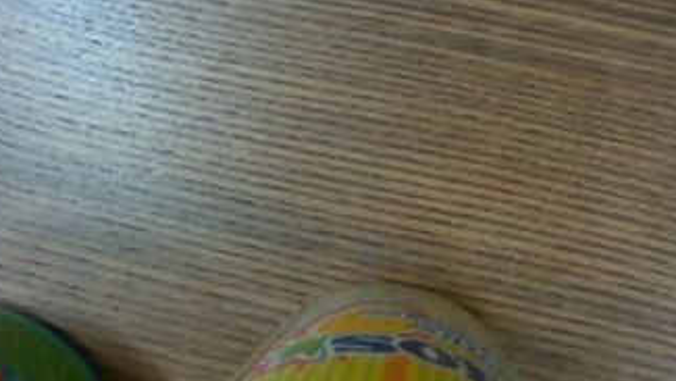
> Tell me the distance between the camera and the spot at pixel (142,3). I need it in millimeters. Number only.
151
> Estimate depth: the spot at pixel (113,227). I need it in millimeters. Number only.
155
> How far does the camera sit from the spot at pixel (252,63) (millimeters)? Number only.
149
> The spot at pixel (450,273) — depth (millimeters)? Number only.
144
> Give the 3D distance separating the spot at pixel (105,57) and the spot at pixel (113,227). I need it in millimeters. Number only.
38
